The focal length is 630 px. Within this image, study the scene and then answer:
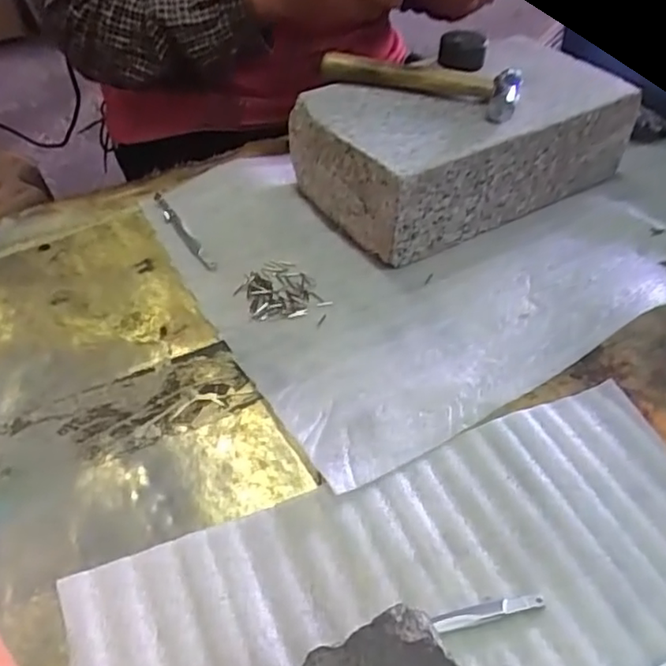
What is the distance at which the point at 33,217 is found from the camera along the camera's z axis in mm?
482

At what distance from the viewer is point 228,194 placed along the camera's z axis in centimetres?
51.5

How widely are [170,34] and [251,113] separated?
0.159m

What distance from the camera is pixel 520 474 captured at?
33.4 centimetres

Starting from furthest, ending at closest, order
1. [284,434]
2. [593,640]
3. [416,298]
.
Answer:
1. [416,298]
2. [284,434]
3. [593,640]

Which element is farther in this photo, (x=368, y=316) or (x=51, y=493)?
(x=368, y=316)

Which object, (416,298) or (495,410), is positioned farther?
(416,298)

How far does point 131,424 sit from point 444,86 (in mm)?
332

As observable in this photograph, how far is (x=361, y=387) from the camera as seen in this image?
0.372 meters

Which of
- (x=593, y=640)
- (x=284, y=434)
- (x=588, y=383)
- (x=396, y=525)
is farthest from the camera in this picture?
(x=588, y=383)

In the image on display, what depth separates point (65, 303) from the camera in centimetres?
42.6

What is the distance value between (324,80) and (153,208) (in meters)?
0.170

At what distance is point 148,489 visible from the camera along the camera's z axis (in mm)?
331

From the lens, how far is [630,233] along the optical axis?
0.476m

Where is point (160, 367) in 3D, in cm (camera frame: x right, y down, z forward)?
(-10.7, 2.1, 39.0)

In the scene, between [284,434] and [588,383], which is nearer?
[284,434]

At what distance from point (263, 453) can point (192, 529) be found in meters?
0.056

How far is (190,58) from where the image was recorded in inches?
22.51

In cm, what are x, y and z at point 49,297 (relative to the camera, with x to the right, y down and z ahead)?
(-19.6, -2.4, 43.2)

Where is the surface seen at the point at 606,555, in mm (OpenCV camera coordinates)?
(132, 108, 303)

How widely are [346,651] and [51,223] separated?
0.395 metres

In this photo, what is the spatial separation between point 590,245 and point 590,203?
0.202ft

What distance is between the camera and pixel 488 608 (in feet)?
0.937
